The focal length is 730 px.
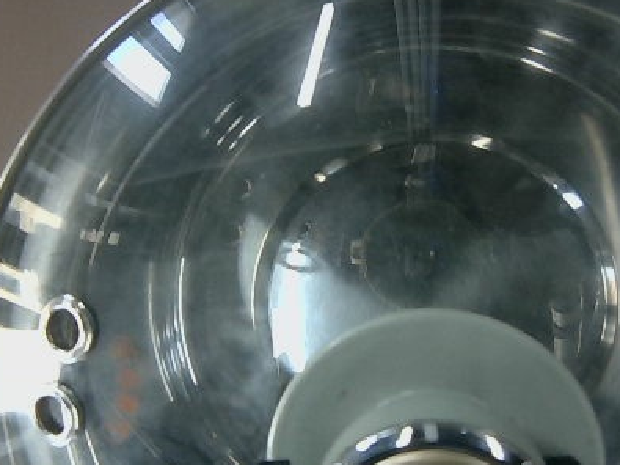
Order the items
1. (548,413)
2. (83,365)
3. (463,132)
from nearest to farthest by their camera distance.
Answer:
(548,413), (83,365), (463,132)

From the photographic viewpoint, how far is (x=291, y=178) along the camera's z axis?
229 millimetres

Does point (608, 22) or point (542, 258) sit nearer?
point (608, 22)

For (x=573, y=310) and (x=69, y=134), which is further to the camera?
(x=573, y=310)

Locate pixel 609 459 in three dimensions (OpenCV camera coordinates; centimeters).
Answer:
(9.5, 7.2, 22.4)

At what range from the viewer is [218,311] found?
8.94 inches

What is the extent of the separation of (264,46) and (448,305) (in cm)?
10.4

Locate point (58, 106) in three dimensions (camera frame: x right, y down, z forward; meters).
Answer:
(-0.061, -0.031, 0.180)

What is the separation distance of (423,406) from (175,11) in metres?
0.112

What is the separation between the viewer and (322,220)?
23.6cm

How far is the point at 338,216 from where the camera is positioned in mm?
236

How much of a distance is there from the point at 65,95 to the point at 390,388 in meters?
0.107

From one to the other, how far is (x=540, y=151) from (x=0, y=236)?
154 mm

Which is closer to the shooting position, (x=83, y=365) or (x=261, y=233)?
(x=83, y=365)

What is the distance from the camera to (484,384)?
134 millimetres

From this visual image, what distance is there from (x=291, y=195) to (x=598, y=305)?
10.5 centimetres

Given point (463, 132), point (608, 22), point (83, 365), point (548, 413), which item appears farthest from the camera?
point (463, 132)

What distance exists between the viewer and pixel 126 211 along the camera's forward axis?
0.661 ft

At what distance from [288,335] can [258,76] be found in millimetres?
84

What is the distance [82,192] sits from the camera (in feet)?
0.628

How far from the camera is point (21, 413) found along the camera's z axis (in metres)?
0.193

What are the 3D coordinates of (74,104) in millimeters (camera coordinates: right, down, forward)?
(-57, -31, 182)

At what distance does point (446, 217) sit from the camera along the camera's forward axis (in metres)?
0.236
